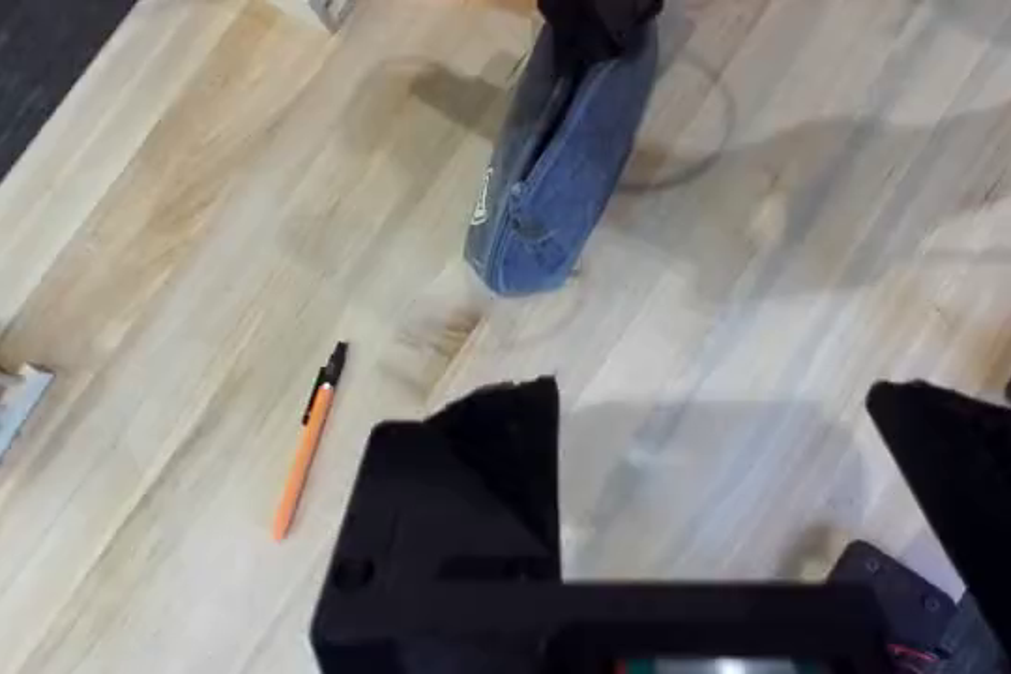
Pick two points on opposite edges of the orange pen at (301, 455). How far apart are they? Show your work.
Physical span ≈ 14.3 cm
Edge pixels: (275, 537), (339, 344)
Span in pixels = √((339 − 275)² + (537 − 344)²) = 203 px
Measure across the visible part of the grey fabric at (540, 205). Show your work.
Physical span ≈ 15.1 cm
Edge pixels: (507, 294), (593, 66)
Span in pixels = √((593 − 507)² + (294 − 66)²) = 244 px
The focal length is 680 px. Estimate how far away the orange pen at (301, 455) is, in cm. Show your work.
Distance = focal length × physical span ÷ span in pixels = 680 × 14.3 ÷ 203 = 47.9 cm
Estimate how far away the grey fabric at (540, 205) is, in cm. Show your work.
Distance = focal length × physical span ÷ span in pixels = 680 × 15.1 ÷ 244 = 42.1 cm
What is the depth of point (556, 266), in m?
0.463
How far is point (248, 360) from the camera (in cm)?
50.6
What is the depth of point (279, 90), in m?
0.538
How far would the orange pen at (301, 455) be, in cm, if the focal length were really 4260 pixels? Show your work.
Distance = focal length × physical span ÷ span in pixels = 4260 × 14.3 ÷ 203 = 300.1 cm
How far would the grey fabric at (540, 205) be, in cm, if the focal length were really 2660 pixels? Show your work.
Distance = focal length × physical span ÷ span in pixels = 2660 × 15.1 ÷ 244 = 164.6 cm
